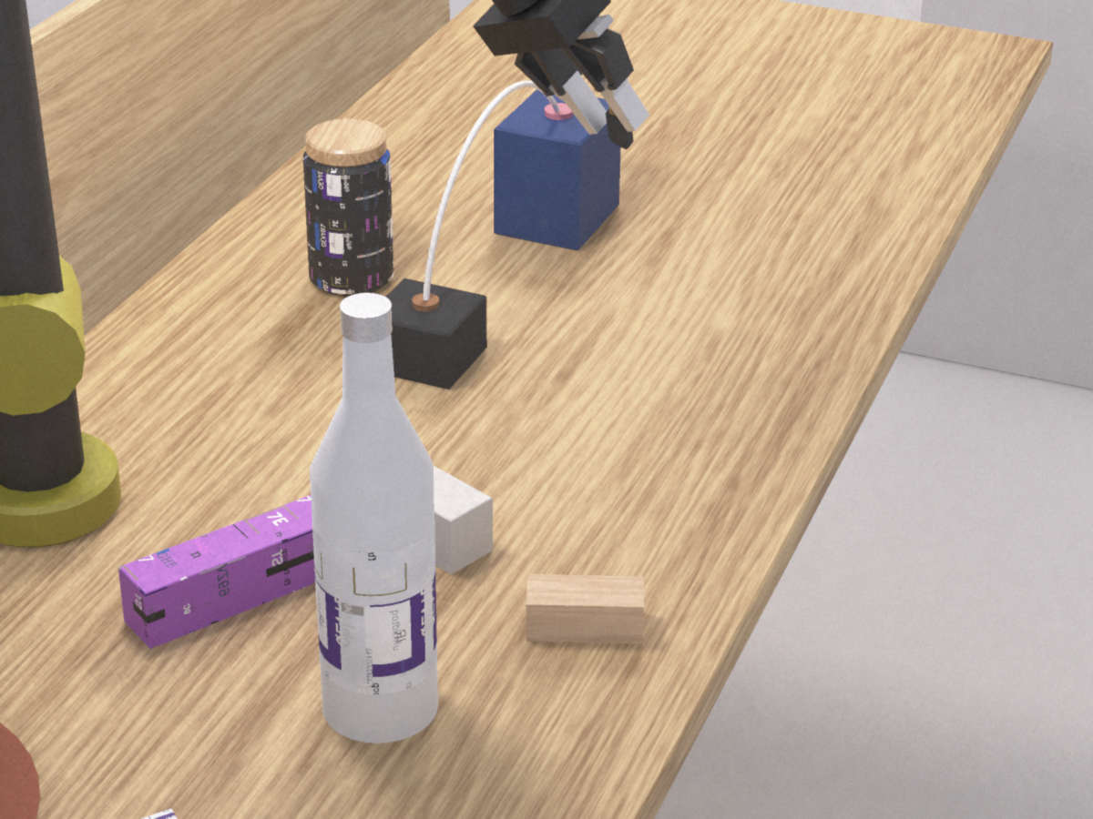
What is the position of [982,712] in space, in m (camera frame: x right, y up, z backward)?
(0.532, -0.371, -2.739)

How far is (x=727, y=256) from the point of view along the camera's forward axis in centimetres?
202.2

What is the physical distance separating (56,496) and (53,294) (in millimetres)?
156

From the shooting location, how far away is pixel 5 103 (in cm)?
147.0

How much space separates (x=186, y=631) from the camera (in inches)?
60.47

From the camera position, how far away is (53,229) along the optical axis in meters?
1.548

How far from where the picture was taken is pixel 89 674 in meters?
1.500

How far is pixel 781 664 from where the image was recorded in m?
2.816

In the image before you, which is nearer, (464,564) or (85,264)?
(464,564)

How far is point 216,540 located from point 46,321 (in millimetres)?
190

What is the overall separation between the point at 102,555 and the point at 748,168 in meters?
0.834

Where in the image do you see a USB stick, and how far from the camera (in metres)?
[618,131], 1.606 metres

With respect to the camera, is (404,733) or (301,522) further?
(301,522)

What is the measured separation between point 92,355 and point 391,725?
562mm

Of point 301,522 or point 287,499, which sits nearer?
point 301,522

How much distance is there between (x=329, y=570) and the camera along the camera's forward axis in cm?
138.4

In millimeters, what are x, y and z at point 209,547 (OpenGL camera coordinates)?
(-233, -95, -1545)

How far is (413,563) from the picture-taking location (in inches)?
54.38

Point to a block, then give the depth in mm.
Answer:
[585,609], 1521 mm
